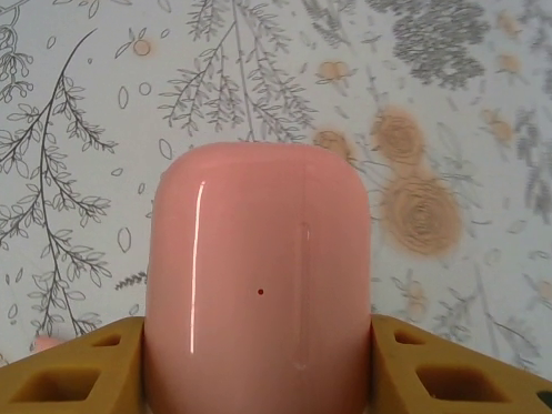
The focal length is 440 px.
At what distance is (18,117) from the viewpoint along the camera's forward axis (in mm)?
186

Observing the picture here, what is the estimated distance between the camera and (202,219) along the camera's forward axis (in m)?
0.08

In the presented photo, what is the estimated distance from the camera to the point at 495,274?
232 mm

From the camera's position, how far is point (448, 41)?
26.1 cm

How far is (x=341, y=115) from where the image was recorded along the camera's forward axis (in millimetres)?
229

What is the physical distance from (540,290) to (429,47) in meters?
0.15

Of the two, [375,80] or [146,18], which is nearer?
[146,18]

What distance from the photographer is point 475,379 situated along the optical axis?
0.07m

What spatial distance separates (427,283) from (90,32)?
0.20 meters

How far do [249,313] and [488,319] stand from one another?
7.25 inches

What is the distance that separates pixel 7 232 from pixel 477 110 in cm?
24.9

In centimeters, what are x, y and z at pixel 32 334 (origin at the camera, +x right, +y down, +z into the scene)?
(-9.6, 5.0, 16.9)

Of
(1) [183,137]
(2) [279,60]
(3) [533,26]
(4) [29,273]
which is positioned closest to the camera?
(4) [29,273]

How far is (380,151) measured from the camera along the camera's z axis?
23.1cm

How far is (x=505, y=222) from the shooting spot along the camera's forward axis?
241mm

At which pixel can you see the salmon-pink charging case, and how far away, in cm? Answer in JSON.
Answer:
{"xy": [259, 285], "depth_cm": 8.1}

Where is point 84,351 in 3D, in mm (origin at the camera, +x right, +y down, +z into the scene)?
(-34, 25, 76)

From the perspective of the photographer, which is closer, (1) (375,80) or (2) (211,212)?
(2) (211,212)
